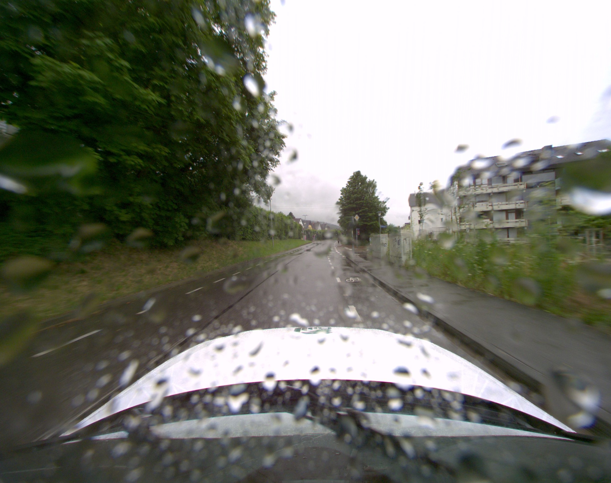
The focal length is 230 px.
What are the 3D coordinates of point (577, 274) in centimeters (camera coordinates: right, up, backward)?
(492, -62, -420)

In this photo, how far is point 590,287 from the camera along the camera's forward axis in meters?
3.89

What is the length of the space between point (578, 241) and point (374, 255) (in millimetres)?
11775

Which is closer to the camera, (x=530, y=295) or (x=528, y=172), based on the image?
(x=530, y=295)

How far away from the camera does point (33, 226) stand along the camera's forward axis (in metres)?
6.63

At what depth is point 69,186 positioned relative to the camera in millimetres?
6554

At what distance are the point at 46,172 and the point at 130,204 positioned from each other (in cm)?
372

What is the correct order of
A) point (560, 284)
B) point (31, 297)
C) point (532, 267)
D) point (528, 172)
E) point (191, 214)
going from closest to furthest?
1. point (560, 284)
2. point (532, 267)
3. point (31, 297)
4. point (191, 214)
5. point (528, 172)

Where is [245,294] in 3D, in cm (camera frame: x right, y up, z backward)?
(-181, -151, -647)

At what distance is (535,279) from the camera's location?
466 cm

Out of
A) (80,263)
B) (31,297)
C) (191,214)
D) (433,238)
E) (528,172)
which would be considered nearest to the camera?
(31,297)

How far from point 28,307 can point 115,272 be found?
10.3 feet

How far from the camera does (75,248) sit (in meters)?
7.21

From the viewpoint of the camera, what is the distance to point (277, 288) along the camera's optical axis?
7285 mm

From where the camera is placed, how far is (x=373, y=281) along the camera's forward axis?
814 cm

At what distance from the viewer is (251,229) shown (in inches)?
1079

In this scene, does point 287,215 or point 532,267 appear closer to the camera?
point 532,267

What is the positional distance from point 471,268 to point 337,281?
13.2ft

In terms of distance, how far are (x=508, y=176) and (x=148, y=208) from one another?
150ft

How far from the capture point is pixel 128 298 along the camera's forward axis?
22.2ft

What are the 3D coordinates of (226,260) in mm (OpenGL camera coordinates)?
(-5491, -1324, -15061)

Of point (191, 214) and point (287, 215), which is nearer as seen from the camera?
point (191, 214)

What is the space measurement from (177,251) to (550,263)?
49.2 ft
